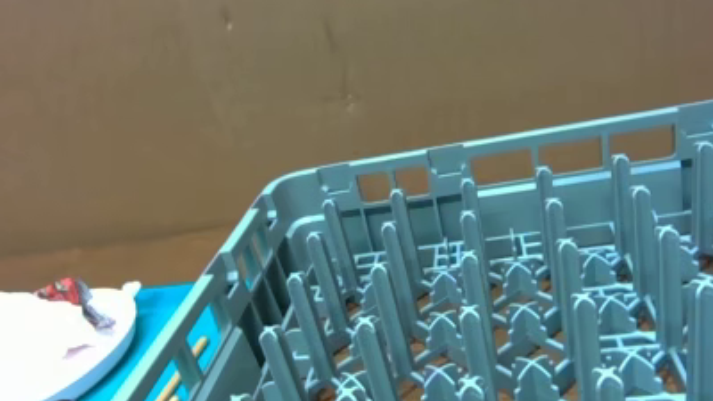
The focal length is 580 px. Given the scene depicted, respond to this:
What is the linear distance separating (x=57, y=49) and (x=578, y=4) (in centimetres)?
55.0

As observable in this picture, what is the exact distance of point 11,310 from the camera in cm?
47.0

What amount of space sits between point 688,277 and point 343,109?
0.379 meters

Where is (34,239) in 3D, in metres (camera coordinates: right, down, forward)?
(-0.446, 0.055, 0.802)

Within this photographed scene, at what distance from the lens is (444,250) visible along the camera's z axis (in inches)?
19.30

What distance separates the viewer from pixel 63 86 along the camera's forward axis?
0.677 meters

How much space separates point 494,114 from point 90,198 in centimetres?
51.2

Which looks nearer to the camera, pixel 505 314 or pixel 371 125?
pixel 505 314

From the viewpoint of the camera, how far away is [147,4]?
1.993 ft

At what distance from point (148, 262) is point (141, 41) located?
9.69 inches

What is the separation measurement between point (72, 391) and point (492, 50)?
0.466 meters

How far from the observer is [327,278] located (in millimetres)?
405

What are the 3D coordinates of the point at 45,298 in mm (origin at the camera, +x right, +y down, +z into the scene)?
(-257, 81, 476)

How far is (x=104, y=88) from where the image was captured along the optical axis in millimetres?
665

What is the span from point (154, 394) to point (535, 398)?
22.3 cm

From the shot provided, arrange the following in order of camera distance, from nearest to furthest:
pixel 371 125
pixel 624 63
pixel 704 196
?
1. pixel 704 196
2. pixel 624 63
3. pixel 371 125

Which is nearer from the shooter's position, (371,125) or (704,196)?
(704,196)

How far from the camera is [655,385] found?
0.301m

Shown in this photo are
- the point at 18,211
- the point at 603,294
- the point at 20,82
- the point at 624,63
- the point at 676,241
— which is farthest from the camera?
the point at 18,211

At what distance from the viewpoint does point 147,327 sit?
519 millimetres

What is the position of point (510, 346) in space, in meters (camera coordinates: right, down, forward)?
(0.098, 0.093, 0.364)

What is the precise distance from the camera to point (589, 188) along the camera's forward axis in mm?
452
